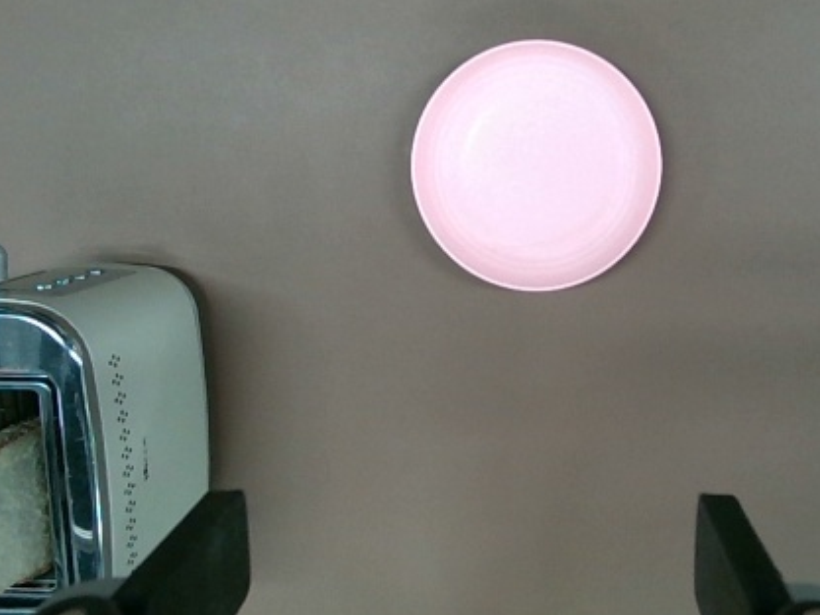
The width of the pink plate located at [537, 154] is 20.0cm.
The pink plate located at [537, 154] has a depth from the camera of 62.6cm.
